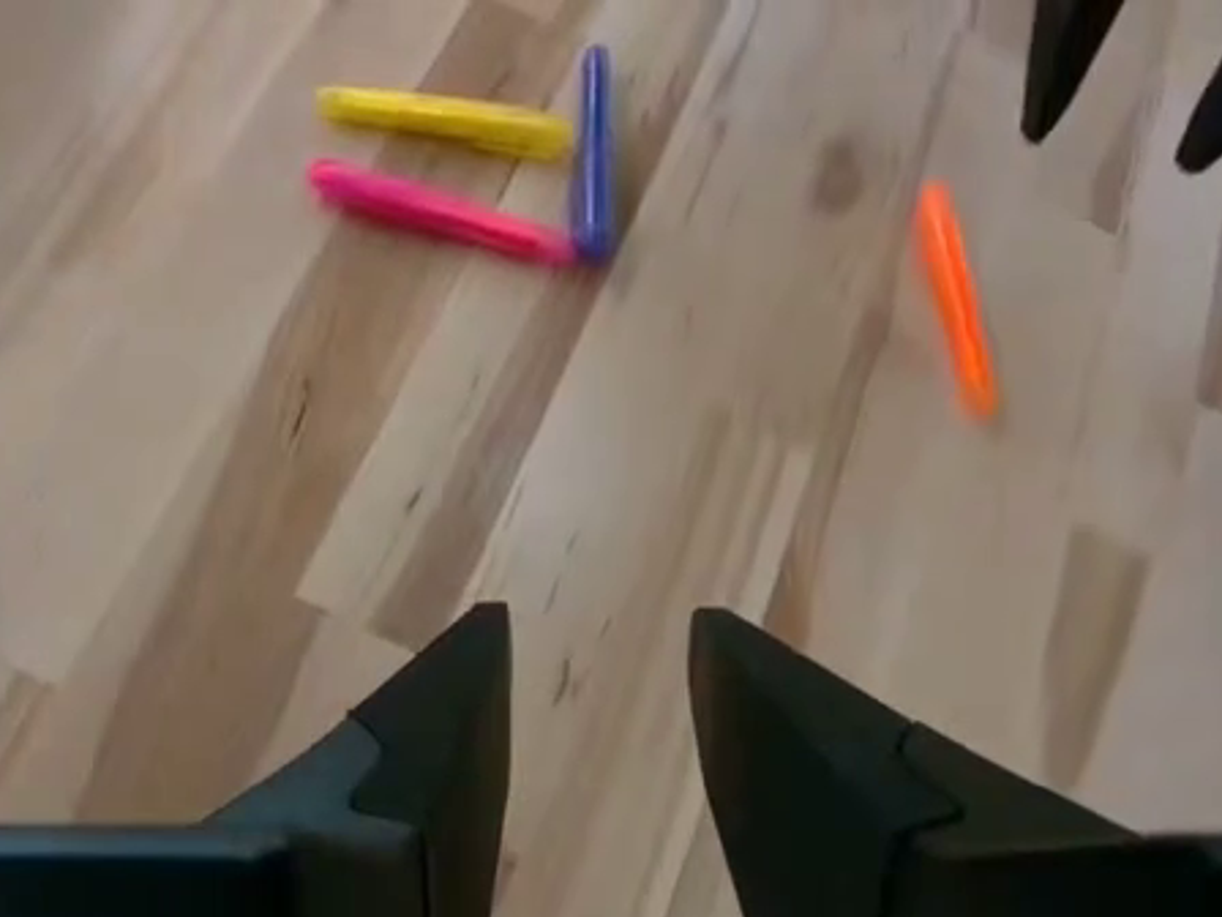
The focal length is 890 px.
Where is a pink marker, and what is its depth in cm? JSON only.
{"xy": [355, 189], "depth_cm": 28.4}
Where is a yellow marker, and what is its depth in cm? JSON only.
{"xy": [508, 132], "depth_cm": 30.1}
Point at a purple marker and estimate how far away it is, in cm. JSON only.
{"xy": [593, 181], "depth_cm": 30.3}
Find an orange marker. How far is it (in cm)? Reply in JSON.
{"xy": [939, 227], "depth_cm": 32.3}
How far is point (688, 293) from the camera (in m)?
0.30
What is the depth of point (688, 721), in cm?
26.1
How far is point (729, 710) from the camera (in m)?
0.09
